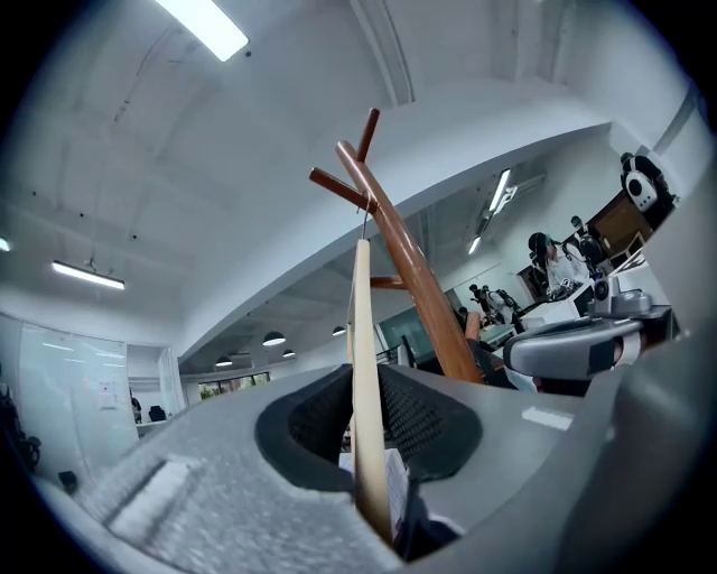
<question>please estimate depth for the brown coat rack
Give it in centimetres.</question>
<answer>~16cm</answer>
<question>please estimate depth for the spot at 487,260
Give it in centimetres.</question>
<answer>~517cm</answer>
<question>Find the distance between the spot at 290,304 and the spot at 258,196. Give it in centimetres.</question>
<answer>~339cm</answer>
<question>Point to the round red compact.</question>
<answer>not found</answer>
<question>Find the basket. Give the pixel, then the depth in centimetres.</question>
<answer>no basket in this image</answer>
